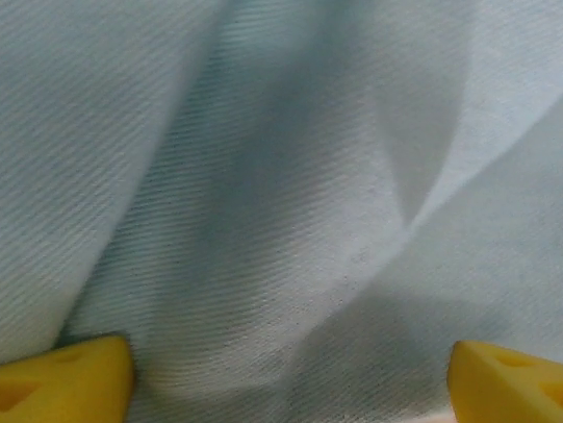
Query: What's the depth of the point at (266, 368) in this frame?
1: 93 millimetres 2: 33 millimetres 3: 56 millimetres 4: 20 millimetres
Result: 1: 93 millimetres
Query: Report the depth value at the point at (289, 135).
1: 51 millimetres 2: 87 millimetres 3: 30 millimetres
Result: 2: 87 millimetres
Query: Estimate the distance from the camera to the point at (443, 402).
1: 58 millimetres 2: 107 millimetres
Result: 2: 107 millimetres
